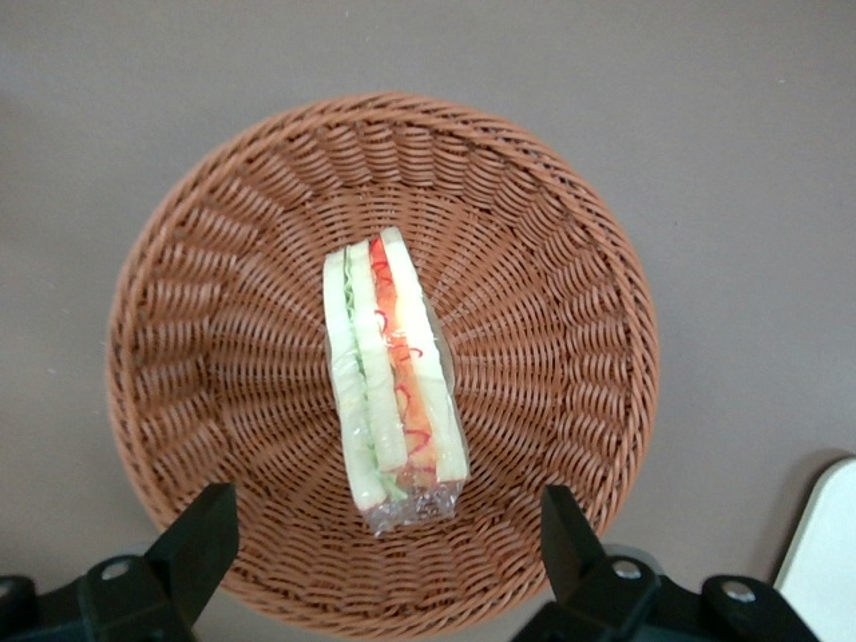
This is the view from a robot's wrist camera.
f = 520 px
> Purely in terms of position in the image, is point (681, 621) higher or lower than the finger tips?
lower
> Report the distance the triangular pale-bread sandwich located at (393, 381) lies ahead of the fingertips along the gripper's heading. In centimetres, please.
5.9 cm
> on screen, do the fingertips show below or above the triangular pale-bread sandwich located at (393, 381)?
below
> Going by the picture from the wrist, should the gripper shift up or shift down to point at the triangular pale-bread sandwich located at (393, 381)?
up
